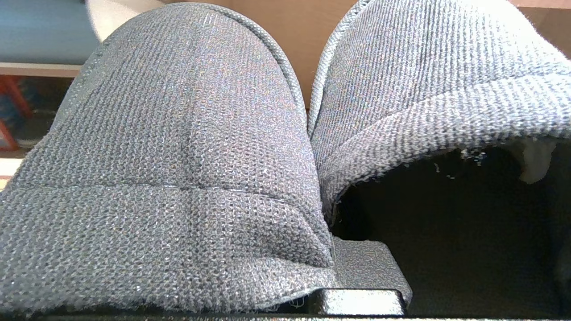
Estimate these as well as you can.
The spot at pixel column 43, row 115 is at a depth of 972 millimetres.
